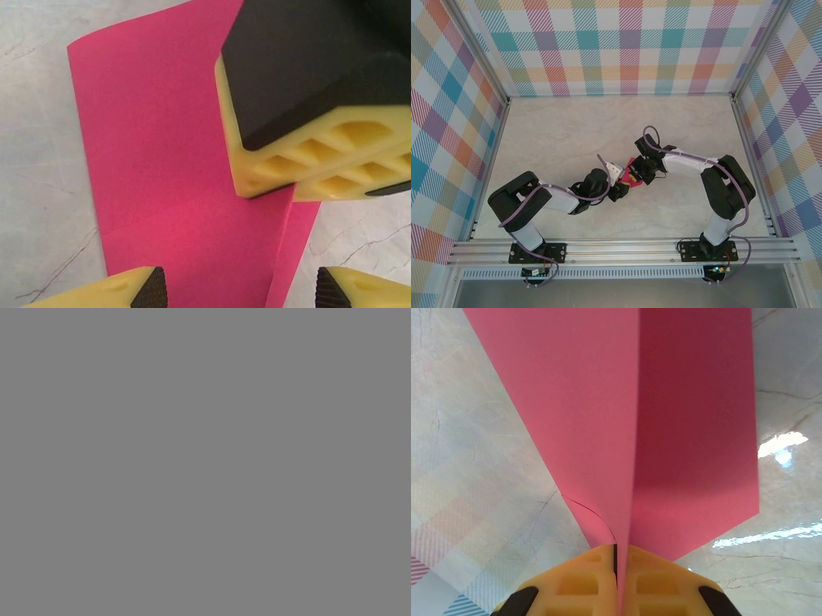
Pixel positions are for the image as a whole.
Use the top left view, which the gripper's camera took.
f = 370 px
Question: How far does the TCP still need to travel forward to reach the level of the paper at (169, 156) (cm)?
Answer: 6.3 centimeters

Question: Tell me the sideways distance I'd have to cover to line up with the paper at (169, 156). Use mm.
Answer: left by 28 millimeters

